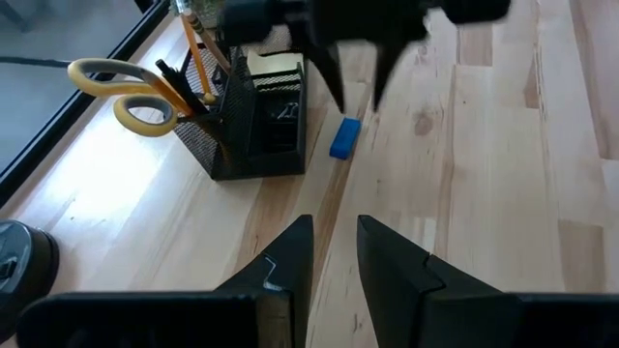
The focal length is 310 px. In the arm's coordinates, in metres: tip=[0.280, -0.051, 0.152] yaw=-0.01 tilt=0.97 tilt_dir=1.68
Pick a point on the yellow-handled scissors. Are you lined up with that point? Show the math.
Yellow-handled scissors: pixel (131, 95)
Where the gripper would land if lowered vertically: (363, 320)
Gap right in the image ≈ -0.144 m
Gap up in the image ≈ 0.126 m
Image right, in the arm's axes = (cos(yaw), sin(yaw)) = (cos(-0.01), sin(-0.01)) = (1.000, -0.010)
Image up, in the arm's axes = (-sin(yaw), cos(yaw)) = (0.010, 1.000)
Move = gap right × image right + gap up × image up = -0.144 × (1.000, -0.010) + 0.126 × (0.010, 1.000) = (-0.143, 0.127) m
Goal = tip + move = (0.280, -0.051) + (-0.143, 0.127) = (0.137, 0.076) m
Length of the move = √((-0.143)² + 0.127²) = 0.191 m
Lined up (within 0.02 m)? 0.191 ≥ 0.02, so no
